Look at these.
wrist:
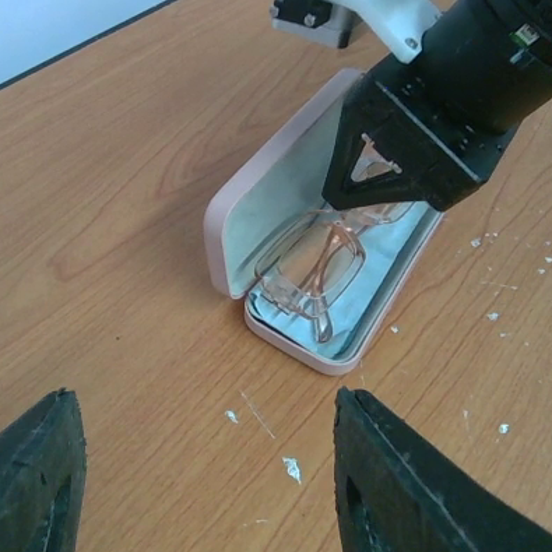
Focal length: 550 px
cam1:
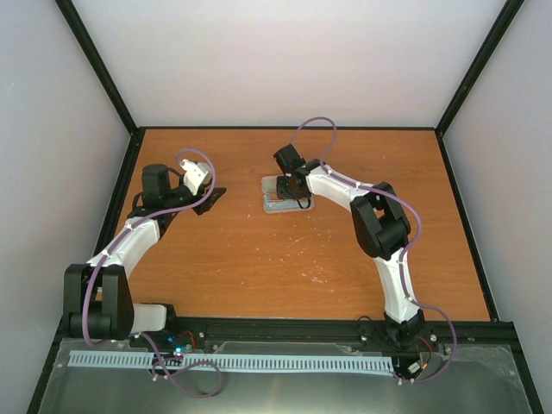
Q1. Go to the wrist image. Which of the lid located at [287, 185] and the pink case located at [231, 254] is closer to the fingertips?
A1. It's the pink case.

